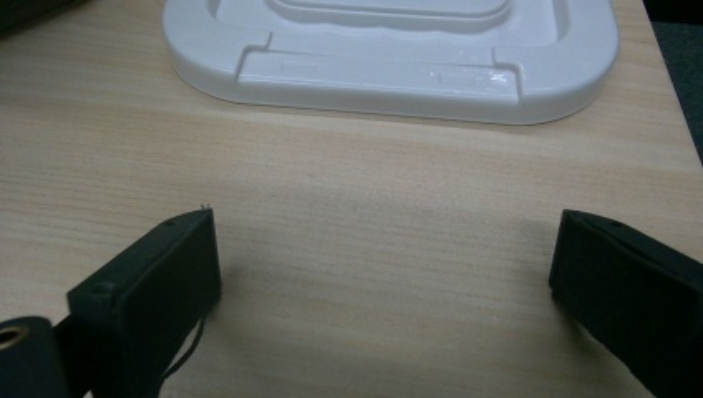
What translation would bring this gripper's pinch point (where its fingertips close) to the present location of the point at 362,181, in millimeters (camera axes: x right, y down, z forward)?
(-5, -12, 2)

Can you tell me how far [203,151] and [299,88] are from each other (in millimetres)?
39

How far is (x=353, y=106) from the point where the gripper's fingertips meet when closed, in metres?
0.042

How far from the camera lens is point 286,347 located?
9.2 cm

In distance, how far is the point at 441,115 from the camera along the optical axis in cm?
12.4

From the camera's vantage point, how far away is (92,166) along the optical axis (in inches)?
4.64

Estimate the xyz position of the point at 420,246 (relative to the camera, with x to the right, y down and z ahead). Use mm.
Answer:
(20, 14, 105)

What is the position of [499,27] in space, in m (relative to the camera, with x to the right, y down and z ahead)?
(0.058, -0.067, 0.140)

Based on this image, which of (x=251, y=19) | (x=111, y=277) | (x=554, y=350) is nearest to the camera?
(x=111, y=277)

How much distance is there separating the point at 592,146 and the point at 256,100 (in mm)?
117

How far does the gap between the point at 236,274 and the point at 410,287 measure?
0.159 ft

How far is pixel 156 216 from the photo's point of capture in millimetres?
110

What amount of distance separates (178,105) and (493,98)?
11.0 cm

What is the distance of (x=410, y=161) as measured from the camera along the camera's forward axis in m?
0.118

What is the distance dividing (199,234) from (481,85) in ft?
0.323

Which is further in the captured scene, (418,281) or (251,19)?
(251,19)

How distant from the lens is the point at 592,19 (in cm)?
13.0

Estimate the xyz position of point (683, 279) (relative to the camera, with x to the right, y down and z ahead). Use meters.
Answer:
(0.053, 0.013, 0.057)

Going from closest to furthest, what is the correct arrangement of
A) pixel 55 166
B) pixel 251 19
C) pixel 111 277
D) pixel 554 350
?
pixel 111 277, pixel 554 350, pixel 55 166, pixel 251 19

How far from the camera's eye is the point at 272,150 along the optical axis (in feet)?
0.396

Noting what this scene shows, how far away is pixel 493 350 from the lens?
3.59 inches

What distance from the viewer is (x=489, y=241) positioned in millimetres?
105

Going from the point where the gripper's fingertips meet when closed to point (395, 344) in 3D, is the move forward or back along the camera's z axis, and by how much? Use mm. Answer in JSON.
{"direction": "back", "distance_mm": 20}

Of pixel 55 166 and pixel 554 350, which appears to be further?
pixel 55 166

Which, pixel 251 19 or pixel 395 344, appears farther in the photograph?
pixel 251 19

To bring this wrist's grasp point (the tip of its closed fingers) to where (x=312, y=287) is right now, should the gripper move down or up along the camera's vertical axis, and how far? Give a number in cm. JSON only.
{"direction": "down", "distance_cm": 1.8}

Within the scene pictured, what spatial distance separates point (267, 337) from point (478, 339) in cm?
5.4
